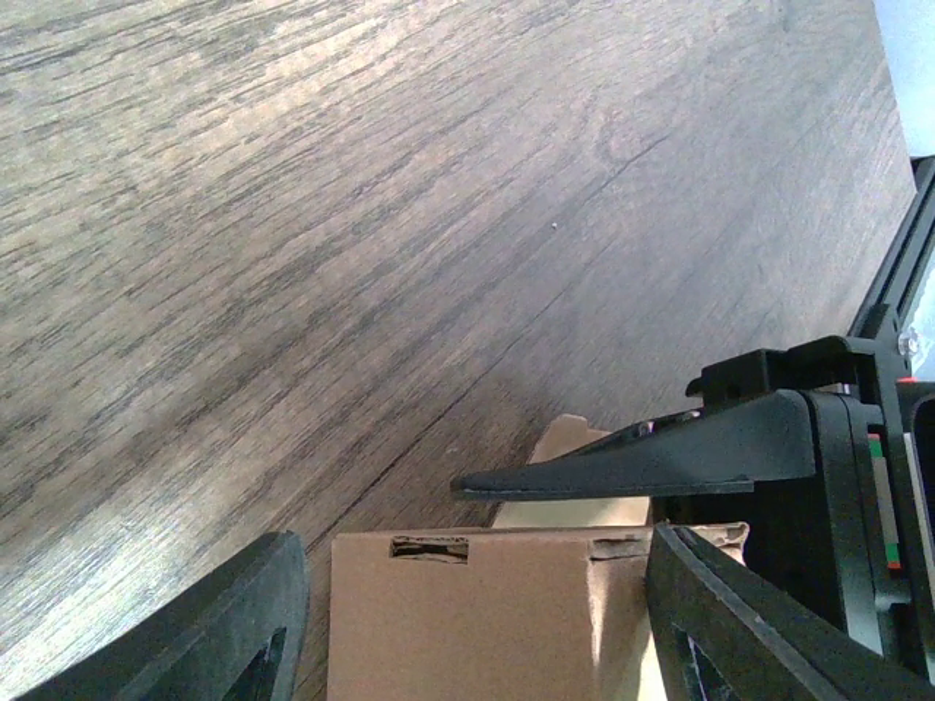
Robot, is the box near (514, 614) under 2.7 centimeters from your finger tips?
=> Yes.
